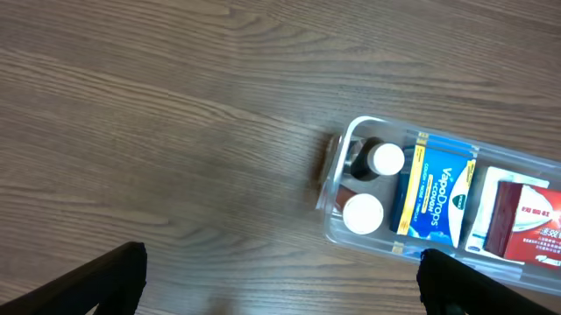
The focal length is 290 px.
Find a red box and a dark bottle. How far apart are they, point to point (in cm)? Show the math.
Red box: at (524, 227), depth ≈ 31.4 cm
Dark bottle: at (380, 157), depth ≈ 26.1 cm
Difference across the image ≈ 19.6 cm
Depth difference = 31.4 - 26.1 = 5.3 cm
Distance = √(difference across the image² + depth difference²) = √(19.6² + 5.3²) = 20.3 cm
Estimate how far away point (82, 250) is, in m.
0.362
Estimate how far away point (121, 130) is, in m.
0.361
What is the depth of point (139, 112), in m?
0.362
